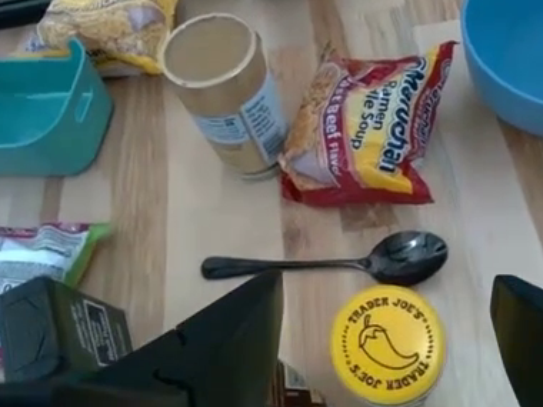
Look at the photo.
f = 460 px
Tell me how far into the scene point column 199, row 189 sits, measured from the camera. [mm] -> around 380 millimeters
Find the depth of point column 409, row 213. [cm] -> around 32 centimeters
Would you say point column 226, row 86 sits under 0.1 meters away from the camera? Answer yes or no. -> no
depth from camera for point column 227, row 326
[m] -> around 0.08 meters
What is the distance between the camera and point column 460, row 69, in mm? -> around 370 millimeters
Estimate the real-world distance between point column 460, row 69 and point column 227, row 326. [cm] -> around 36 centimeters
